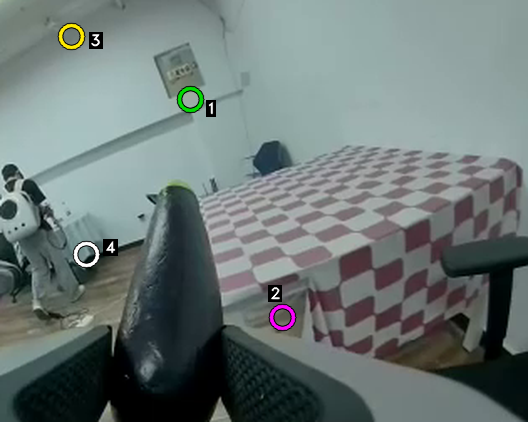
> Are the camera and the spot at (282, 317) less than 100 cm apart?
Yes
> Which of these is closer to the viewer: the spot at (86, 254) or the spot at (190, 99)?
The spot at (86, 254) sits closer.
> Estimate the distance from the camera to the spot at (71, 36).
The depth is 210 cm.
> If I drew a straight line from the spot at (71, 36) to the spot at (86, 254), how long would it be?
I'd say 277 cm.
